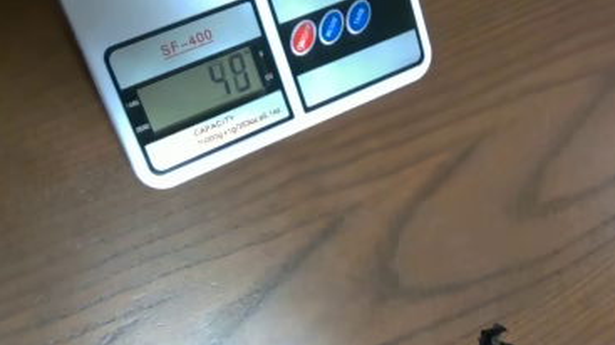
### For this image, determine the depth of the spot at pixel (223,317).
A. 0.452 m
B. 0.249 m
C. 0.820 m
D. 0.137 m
B

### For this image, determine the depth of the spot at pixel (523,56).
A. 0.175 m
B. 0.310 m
B

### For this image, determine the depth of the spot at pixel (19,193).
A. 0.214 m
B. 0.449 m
A

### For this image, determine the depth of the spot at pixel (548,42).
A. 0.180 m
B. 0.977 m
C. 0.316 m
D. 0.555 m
C

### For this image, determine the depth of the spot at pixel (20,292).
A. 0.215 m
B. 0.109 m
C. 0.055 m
A

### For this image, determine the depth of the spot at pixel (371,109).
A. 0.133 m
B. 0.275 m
B

